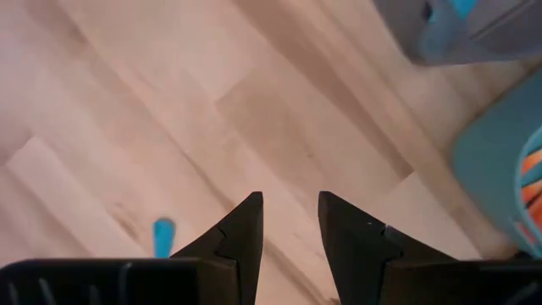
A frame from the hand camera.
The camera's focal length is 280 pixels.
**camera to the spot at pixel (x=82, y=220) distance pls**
approximately 25.0 cm

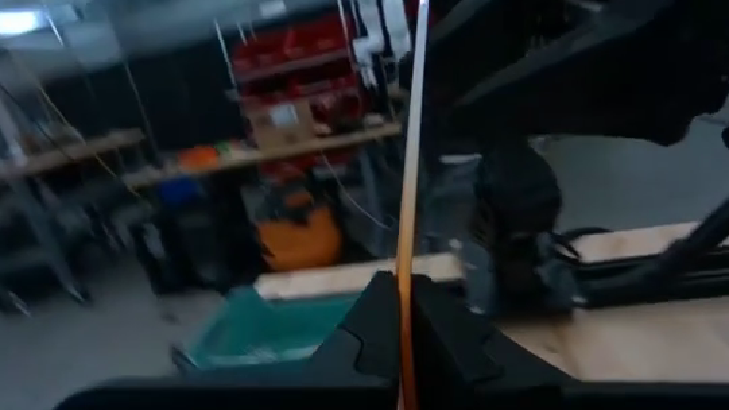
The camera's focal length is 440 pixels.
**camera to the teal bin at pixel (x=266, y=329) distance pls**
approximately 53.2 cm

